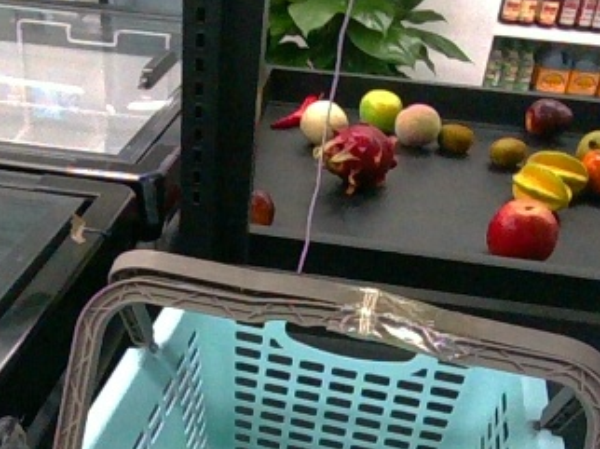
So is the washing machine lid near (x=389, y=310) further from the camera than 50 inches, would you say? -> No washing machine lid in view, so I can't say.
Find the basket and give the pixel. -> (x=341, y=410)
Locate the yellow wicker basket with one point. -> I can't see the yellow wicker basket here.
